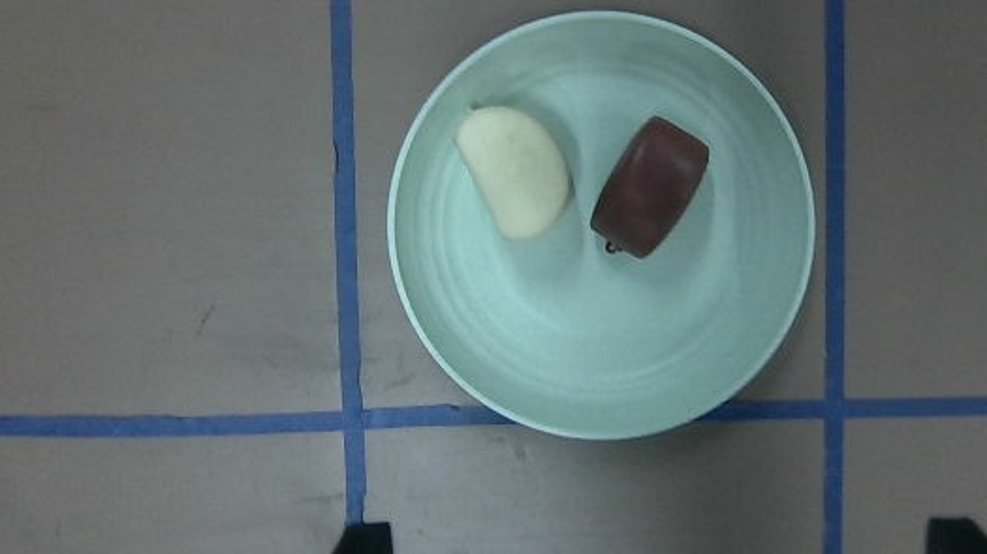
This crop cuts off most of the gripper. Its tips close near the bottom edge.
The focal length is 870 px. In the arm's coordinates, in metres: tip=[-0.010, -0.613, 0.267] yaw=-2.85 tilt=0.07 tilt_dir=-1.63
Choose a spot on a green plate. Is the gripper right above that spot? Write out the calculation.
Green plate: pixel (583, 342)
Spot straight below the gripper: (598, 320)
Gap right in the picture ≈ -0.008 m
Gap up in the picture ≈ -0.010 m
Picture right, in the arm's axes = (cos(yaw), sin(yaw)) = (cos(-2.85), sin(-2.85)) = (-0.958, -0.287)
Picture up, in the arm's axes = (-sin(yaw), cos(yaw)) = (0.287, -0.958)
Move = gap right × picture right + gap up × picture up = -0.008 × (-0.958, -0.287) + (-0.010) × (0.287, -0.958) = (0.005, 0.012) m
Goal = tip + move = (-0.010, -0.613) + (0.005, 0.012) = (-0.005, -0.601) m
Distance to move = √(0.005² + 0.012²) = 0.013 m
Lined up (within 0.02 m)? 0.013 < 0.02, so yes
